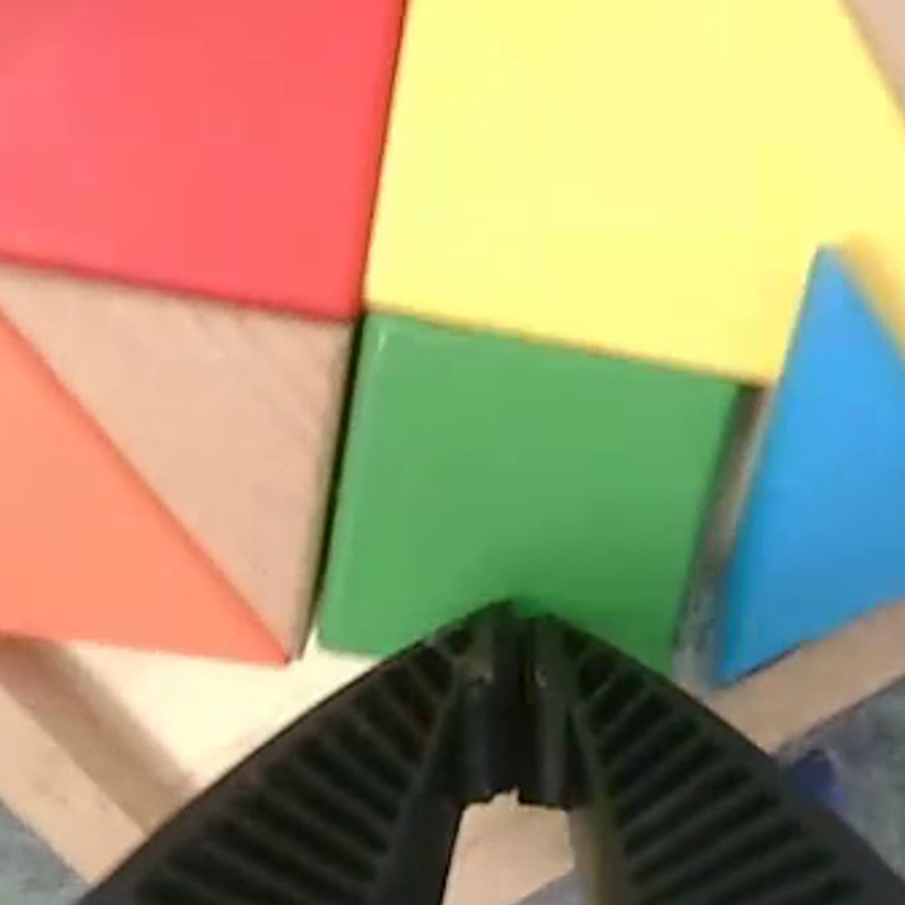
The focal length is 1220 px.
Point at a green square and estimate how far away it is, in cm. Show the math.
Location: (541, 473)
Endpoints: (339, 478), (697, 537)
Size in the image = √((697 - 339)² + (537 - 478)²) = 363 px
Physical size ≈ 3.5 cm
Distance from the camera = focal length · physical size / size in the image = 1220 · 3.5 / 363 = 11.8 cm
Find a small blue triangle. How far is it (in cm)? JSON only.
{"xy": [874, 506], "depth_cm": 11.5}
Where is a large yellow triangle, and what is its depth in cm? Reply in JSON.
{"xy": [648, 111], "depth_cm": 10.7}
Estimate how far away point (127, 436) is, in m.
0.113
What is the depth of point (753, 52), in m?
0.106
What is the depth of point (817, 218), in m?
0.111
